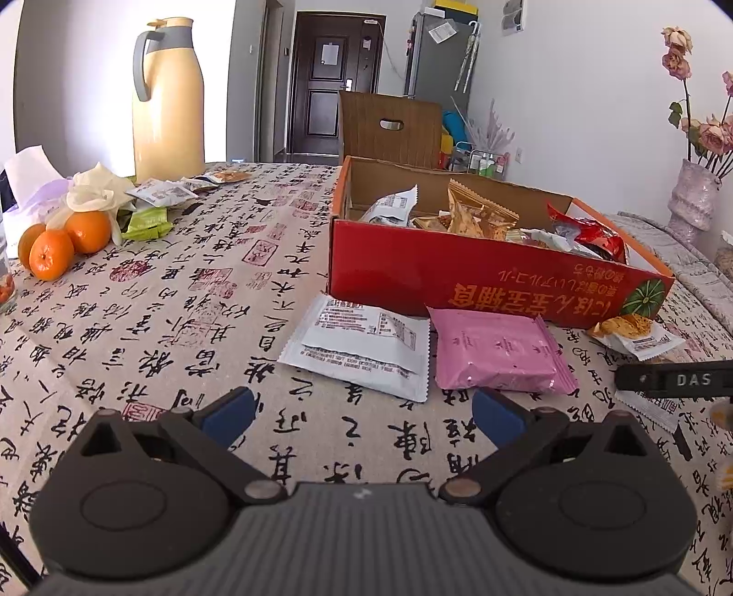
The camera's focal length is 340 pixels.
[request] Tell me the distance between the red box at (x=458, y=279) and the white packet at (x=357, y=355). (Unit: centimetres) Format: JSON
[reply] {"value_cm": 8.8}
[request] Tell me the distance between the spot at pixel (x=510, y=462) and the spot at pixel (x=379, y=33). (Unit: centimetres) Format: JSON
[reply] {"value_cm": 492.5}
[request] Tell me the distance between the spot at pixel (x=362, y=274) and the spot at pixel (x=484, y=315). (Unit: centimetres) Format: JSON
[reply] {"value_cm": 8.8}
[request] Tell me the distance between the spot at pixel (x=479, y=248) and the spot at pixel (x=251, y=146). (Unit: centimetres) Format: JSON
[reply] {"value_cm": 336.1}
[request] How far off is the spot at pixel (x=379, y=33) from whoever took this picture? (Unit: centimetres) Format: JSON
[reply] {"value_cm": 344.0}
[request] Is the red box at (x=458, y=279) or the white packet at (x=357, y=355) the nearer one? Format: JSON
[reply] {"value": "white packet"}
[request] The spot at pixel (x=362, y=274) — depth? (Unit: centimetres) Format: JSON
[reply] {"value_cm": 22.7}
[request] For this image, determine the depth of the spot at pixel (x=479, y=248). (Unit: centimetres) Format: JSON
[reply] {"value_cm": 21.2}
